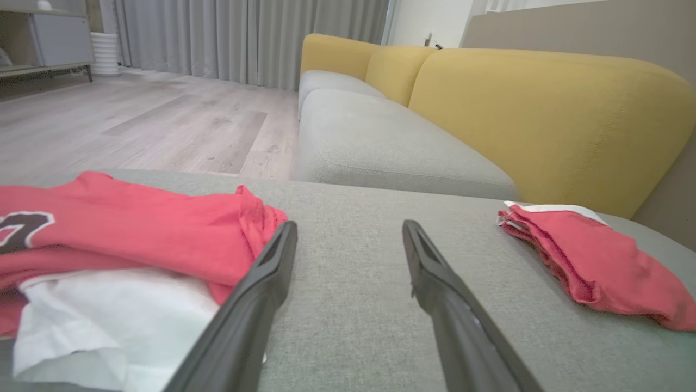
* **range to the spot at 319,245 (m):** 0.25
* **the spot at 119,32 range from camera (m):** 2.77
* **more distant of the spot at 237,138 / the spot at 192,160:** spot at 237,138
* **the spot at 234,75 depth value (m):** 3.20
